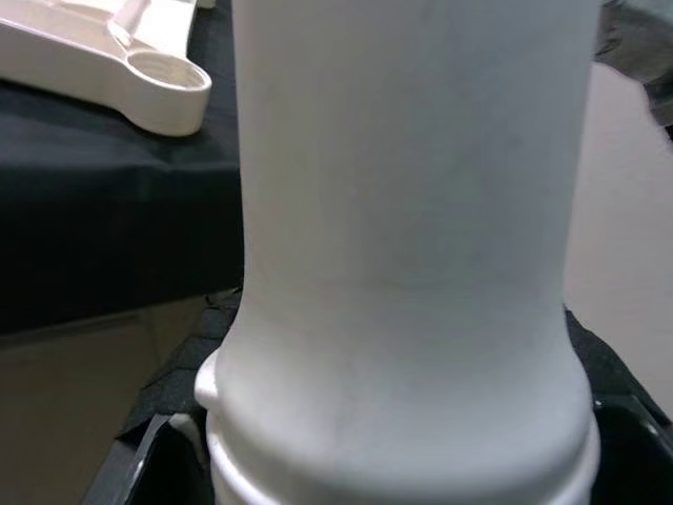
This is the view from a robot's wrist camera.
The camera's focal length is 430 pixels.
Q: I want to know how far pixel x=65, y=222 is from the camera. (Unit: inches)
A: In this image, the depth of pixel x=65, y=222 is roughly 9.1 in.
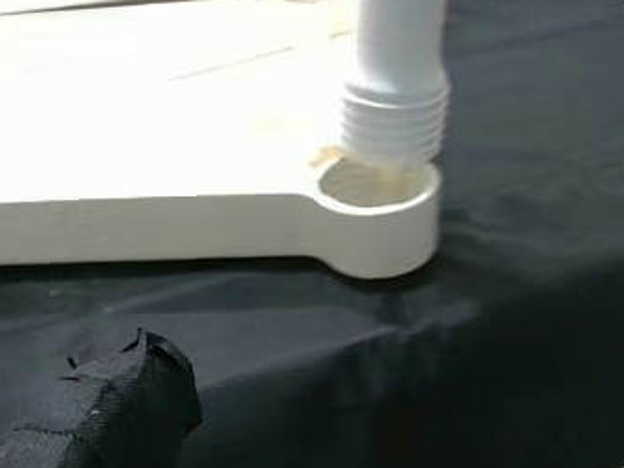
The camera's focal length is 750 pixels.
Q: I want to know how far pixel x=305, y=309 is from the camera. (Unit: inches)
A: In this image, the depth of pixel x=305, y=309 is roughly 11.9 in.
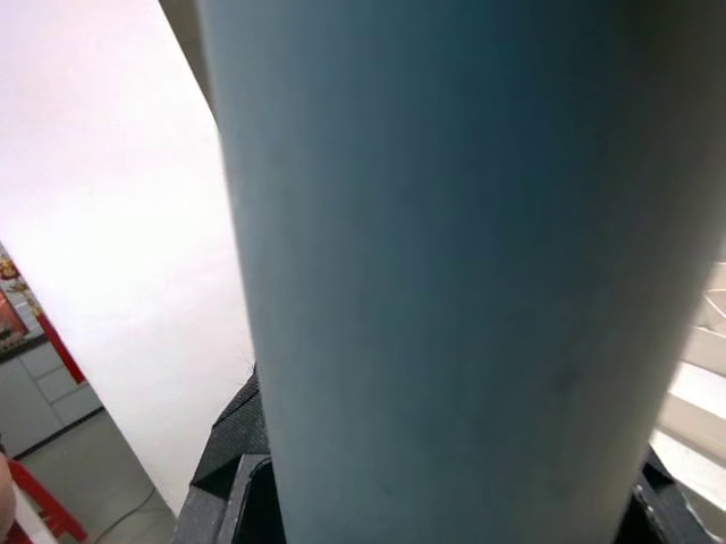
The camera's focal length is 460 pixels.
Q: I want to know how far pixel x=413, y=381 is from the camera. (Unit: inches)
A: In this image, the depth of pixel x=413, y=381 is roughly 2.0 in.
